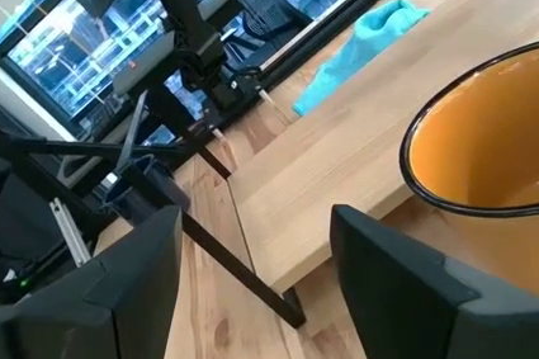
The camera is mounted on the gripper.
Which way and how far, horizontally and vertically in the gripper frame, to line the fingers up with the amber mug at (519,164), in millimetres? right by 161 millimetres, down by 33 millimetres
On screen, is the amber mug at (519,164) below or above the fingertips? above
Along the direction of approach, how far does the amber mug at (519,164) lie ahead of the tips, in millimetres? ~122 millimetres
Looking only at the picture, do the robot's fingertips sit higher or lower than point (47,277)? higher
